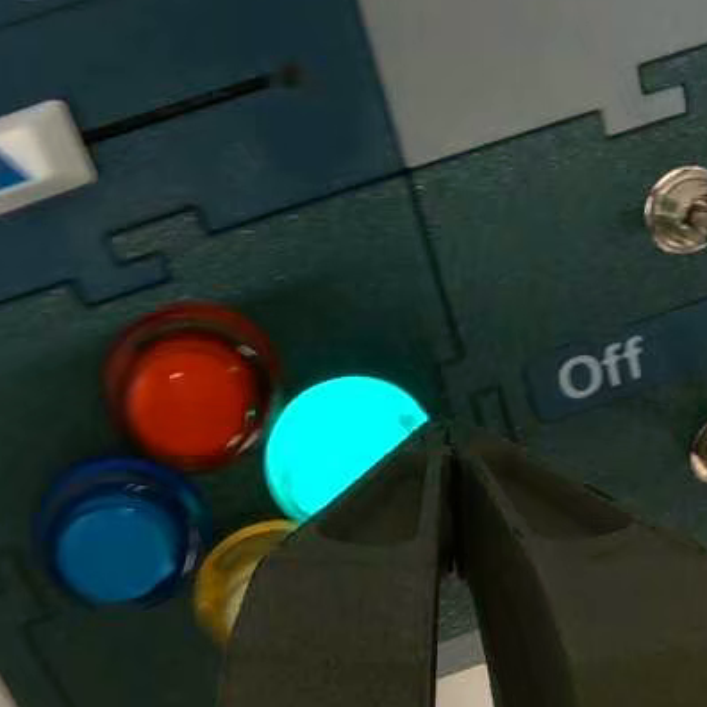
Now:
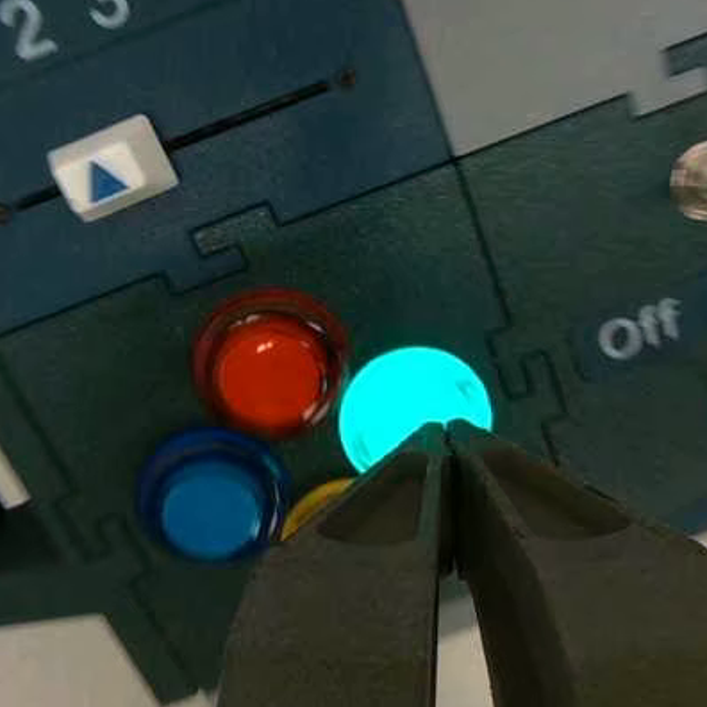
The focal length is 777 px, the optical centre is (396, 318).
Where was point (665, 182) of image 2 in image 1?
[635, 209]
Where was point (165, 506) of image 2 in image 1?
[65, 542]
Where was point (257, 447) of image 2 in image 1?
[174, 479]
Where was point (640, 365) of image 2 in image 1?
[601, 407]
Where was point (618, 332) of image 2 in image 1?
[579, 371]
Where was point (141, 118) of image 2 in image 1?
[56, 104]
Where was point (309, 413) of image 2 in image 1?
[234, 444]
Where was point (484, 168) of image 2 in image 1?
[439, 183]
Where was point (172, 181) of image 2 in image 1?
[87, 176]
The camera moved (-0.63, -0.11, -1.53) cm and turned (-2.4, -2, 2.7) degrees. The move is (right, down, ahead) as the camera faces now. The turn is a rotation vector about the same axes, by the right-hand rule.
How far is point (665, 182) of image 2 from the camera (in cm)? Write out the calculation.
In image 1: (635, 209)
Lens distortion: small
Without the rotation = (635, 209) rotated by (2.4, 2, -2.7) degrees = (661, 162)
Parallax in y = 162 - 182 = -20 px
Pixels from centre = 162 - 318 = -156 px
Depth = (focal length · move down - pixels from centre · move ahead) / parallax = (777 · (-0.11) - (-156) · (-1.53)) / (-20) = (-85.47 - 238.68) / (-20) = -324.15 / (-20) = 16.2 cm
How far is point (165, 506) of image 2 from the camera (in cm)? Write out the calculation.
In image 1: (65, 542)
Lens distortion: small
Without the rotation = (65, 542) rotated by (2.4, 2, -2.7) degrees = (110, 519)
Parallax in x = 110 - 165 = -55 px
Pixels from centre = 110 - 396 = -286 px
Depth = (focal length · move right - pixels from centre · move ahead) / parallax = (777 · (-0.63) - (-286) · (-1.53)) / (-55) = (-489.51 - 437.58) / (-55) = -927.09 / (-55) = 16.9 cm
